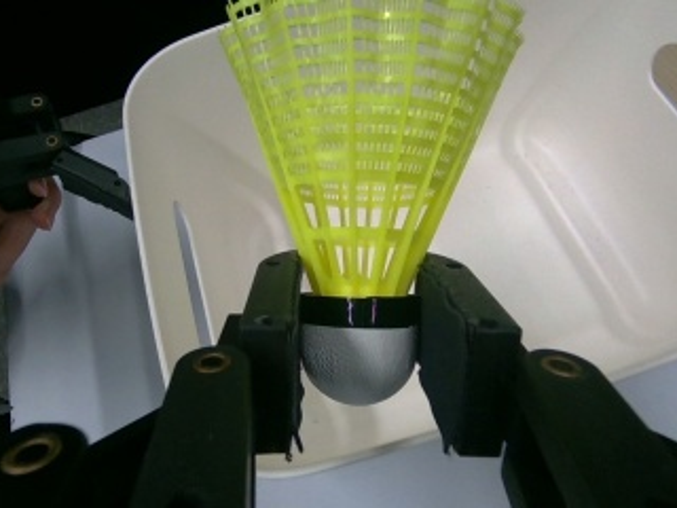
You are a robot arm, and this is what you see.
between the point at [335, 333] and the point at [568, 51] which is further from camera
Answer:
The point at [568, 51]
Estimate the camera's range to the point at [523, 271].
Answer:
0.294 meters
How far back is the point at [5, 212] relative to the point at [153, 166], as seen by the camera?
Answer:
0.042 meters
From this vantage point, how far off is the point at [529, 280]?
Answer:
0.292 meters
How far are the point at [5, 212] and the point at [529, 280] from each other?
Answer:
0.305 meters
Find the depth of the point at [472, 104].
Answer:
0.085 meters
